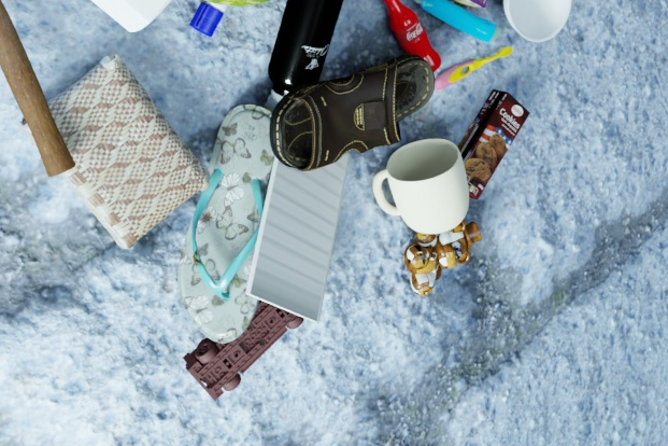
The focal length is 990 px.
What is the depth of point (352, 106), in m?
1.102
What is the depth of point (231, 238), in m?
1.077
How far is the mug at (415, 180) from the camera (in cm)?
125.2
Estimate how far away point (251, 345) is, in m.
1.129
